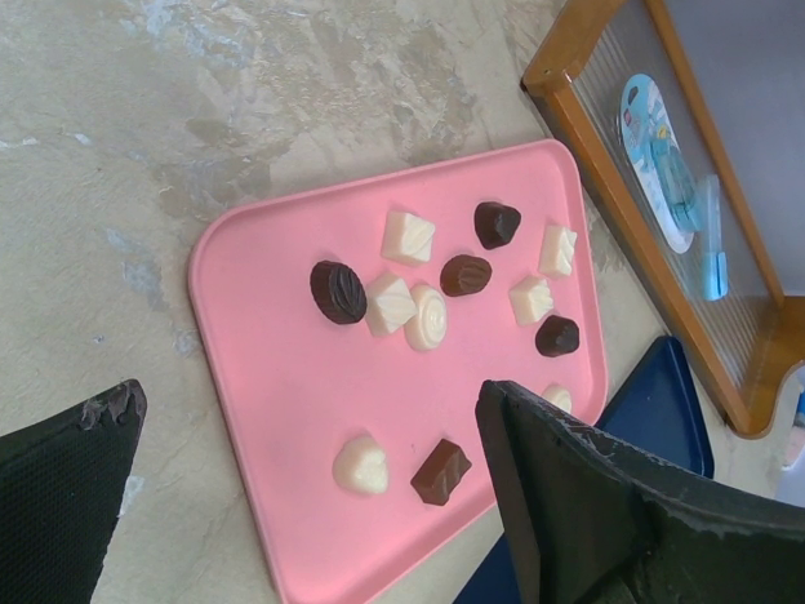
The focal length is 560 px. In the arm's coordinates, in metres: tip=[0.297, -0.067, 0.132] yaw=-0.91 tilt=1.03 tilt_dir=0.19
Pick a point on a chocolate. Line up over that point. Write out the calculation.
Chocolate: pixel (333, 280)
Where the gripper would land: (168, 363)
Error right in the picture ≈ 0.078 m
Error up in the picture ≈ 0.039 m
Picture right, in the arm's axes = (cos(yaw), sin(yaw)) = (cos(-0.91), sin(-0.91)) = (0.614, -0.790)
Picture up, in the arm's axes = (-sin(yaw), cos(yaw)) = (0.790, 0.614)
Move = error right × picture right + error up × picture up = 0.078 × (0.614, -0.790) + 0.039 × (0.790, 0.614) = (0.079, -0.038) m
New position = tip + move = (0.297, -0.067) + (0.079, -0.038) = (0.376, -0.105) m
Distance to move = √(0.079² + (-0.038)²) = 0.088 m
Lined up already (within 0.02 m)? 0.088 ≥ 0.02, so no
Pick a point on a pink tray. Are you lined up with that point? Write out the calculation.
Pink tray: pixel (321, 383)
Where the gripper would land: (168, 363)
Error right in the picture ≈ 0.080 m
Error up in the picture ≈ -0.014 m
Picture right, in the arm's axes = (cos(yaw), sin(yaw)) = (cos(-0.91), sin(-0.91)) = (0.614, -0.790)
Picture up, in the arm's axes = (-sin(yaw), cos(yaw)) = (0.790, 0.614)
Move = error right × picture right + error up × picture up = 0.080 × (0.614, -0.790) + (-0.014) × (0.790, 0.614) = (0.038, -0.072) m
New position = tip + move = (0.297, -0.067) + (0.038, -0.072) = (0.335, -0.139) m
Distance to move = √(0.038² + (-0.072)²) = 0.081 m
Lined up (within 0.02 m)? 0.081 ≥ 0.02, so no
